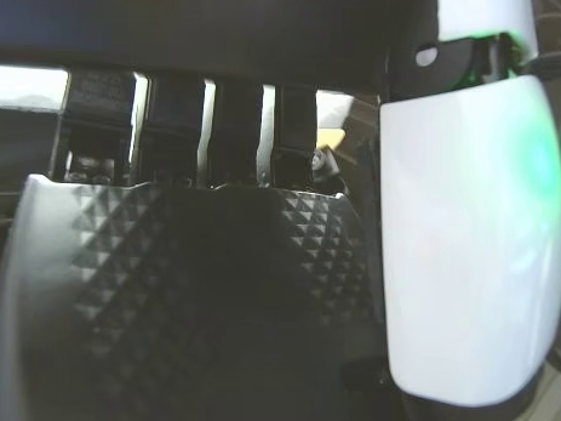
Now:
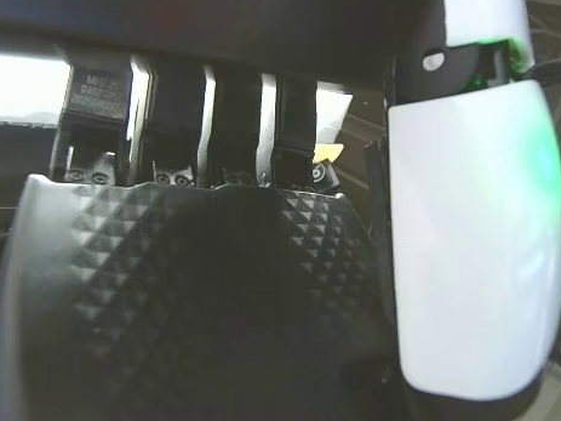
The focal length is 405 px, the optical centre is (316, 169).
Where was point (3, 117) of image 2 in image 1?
out of view
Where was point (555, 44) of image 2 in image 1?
out of view
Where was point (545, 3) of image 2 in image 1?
out of view
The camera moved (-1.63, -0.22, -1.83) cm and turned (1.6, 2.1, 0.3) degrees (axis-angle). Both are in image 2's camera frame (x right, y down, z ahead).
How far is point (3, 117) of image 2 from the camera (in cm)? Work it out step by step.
Same point in image 1: out of view, so can't triangulate
Depth by eye ≈ 37.3 cm
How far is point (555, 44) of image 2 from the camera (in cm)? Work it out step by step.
Same point in image 1: out of view, so can't triangulate
Depth by eye ≈ 202.0 cm
